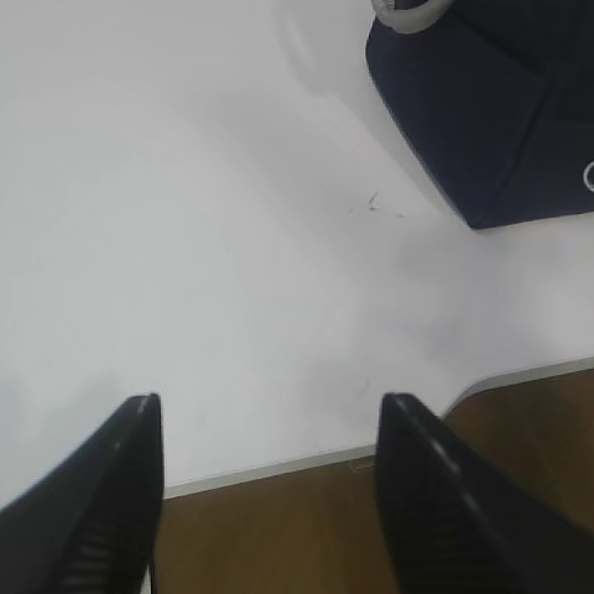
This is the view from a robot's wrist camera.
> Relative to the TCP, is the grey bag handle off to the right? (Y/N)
Y
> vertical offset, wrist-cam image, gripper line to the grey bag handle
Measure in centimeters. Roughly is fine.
8 cm up
